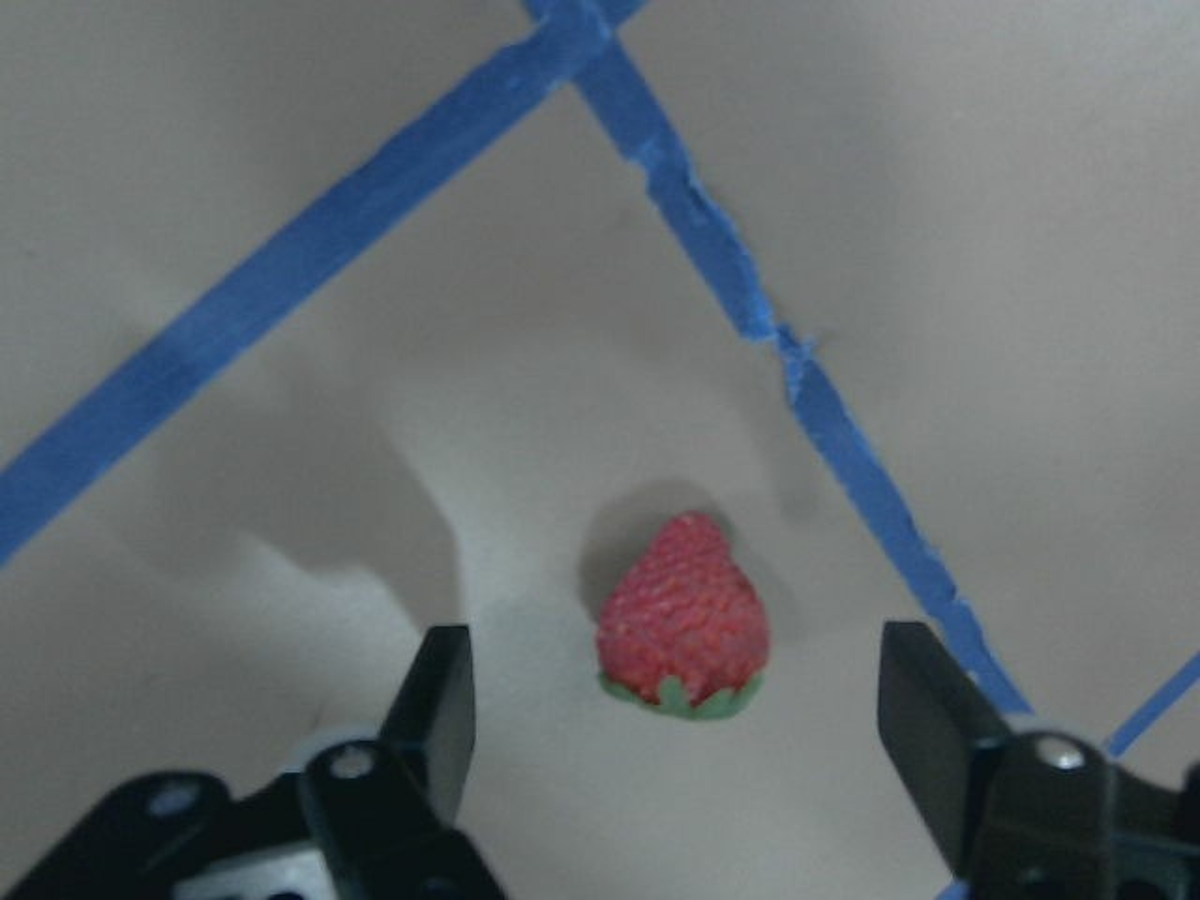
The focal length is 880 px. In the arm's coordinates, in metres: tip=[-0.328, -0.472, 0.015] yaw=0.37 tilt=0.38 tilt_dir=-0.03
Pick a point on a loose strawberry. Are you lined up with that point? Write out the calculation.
Loose strawberry: pixel (683, 612)
Spot straight below the gripper: (677, 660)
Error right in the picture ≈ -0.002 m
Error up in the picture ≈ 0.014 m
Picture right, in the arm's axes = (cos(yaw), sin(yaw)) = (cos(0.37), sin(0.37)) = (0.932, 0.362)
Picture up, in the arm's axes = (-sin(yaw), cos(yaw)) = (-0.362, 0.932)
Move = error right · picture right + error up · picture up = -0.002 · (0.932, 0.362) + 0.014 · (-0.362, 0.932) = (-0.007, 0.012) m
Target = tip + move = (-0.328, -0.472) + (-0.007, 0.012) = (-0.335, -0.460) m
Distance to move = √((-0.007)² + 0.012²) = 0.014 m
Lined up (within 0.02 m)? 0.014 < 0.02, so yes
